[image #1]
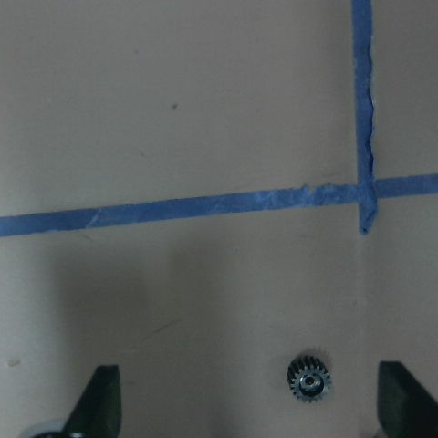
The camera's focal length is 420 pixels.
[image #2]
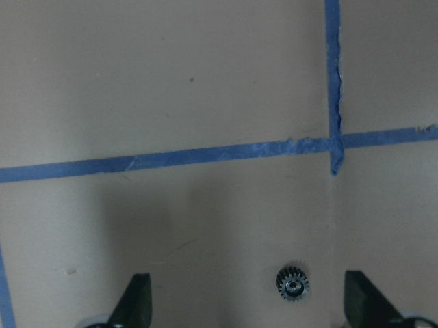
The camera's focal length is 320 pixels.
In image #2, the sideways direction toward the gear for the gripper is right.
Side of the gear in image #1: right.
